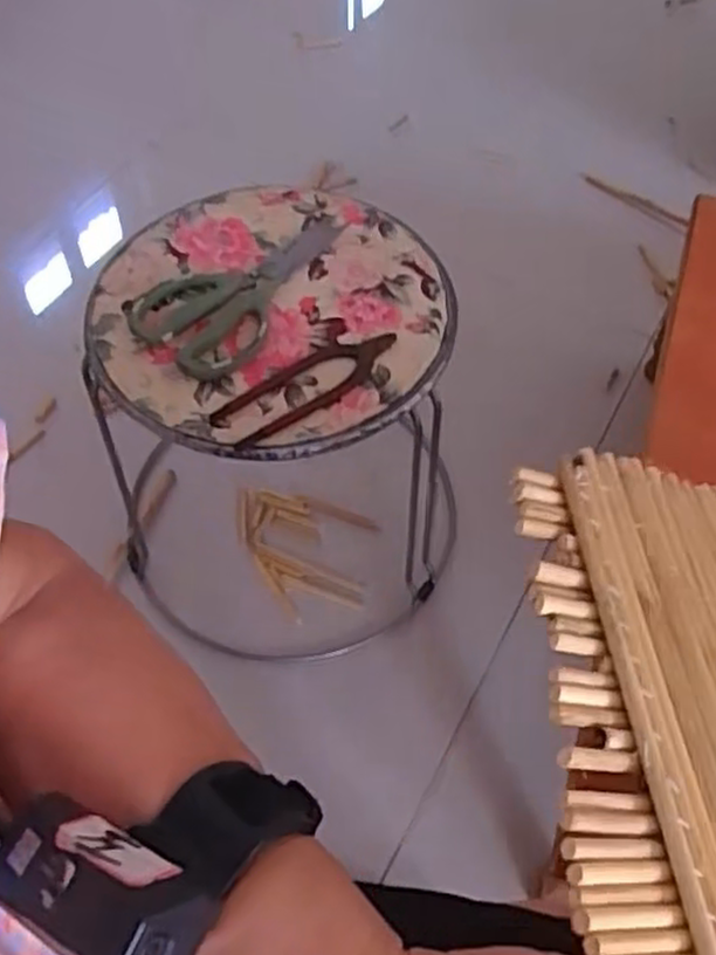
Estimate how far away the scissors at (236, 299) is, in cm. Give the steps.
Edge pixels: (125, 319), (341, 231)
Physical span parallel to the image plane ≈ 19.0 cm
Span in the image = √((341 - 125)² + (319 - 231)²) = 233 px
Focal length ≈ 840 px
Depth = focal length · physical span / span in the image = 840 · 19.0 / 233 = 68.5 cm
